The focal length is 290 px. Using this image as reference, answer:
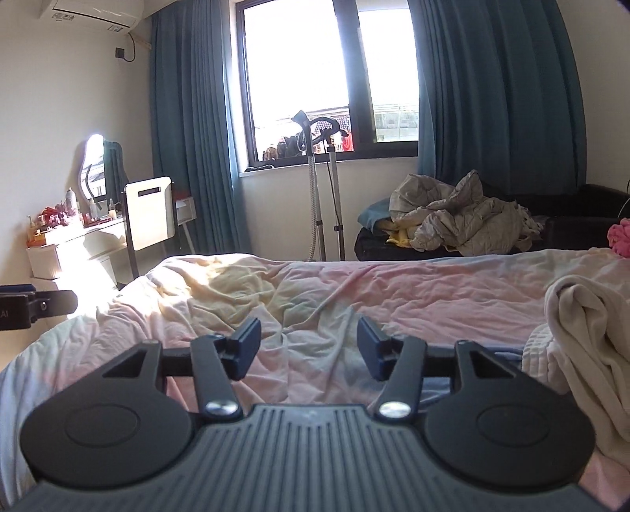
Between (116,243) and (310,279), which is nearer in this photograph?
(310,279)

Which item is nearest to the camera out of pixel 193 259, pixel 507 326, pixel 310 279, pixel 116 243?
pixel 507 326

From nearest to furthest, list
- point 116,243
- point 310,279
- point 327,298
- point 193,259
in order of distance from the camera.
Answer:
point 327,298
point 310,279
point 193,259
point 116,243

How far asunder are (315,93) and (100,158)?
1.452 meters

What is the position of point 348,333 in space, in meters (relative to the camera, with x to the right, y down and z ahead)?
(0.060, 0.120, 0.433)

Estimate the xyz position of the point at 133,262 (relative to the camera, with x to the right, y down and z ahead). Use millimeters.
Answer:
(-873, 42, 1283)

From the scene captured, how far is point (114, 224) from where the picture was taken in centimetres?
121.8

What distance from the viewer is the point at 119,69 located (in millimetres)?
1410

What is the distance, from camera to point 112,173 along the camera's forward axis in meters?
1.491

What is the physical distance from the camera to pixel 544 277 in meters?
0.489

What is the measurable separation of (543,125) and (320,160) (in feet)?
4.766

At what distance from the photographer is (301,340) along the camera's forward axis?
16.81 inches

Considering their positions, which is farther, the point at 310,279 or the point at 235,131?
the point at 235,131

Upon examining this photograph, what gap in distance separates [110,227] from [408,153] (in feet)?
5.606

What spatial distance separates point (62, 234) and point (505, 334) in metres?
1.504

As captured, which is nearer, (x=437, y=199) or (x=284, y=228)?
(x=437, y=199)

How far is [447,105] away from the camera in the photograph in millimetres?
1357

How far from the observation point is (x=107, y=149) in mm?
1422

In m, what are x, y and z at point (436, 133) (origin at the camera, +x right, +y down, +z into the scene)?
(0.690, -0.653, 1.388)

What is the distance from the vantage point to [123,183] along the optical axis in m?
1.585

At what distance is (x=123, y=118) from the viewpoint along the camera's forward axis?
61.22 inches

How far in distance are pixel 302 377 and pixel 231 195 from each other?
1.663 metres

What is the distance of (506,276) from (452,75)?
1.367 metres
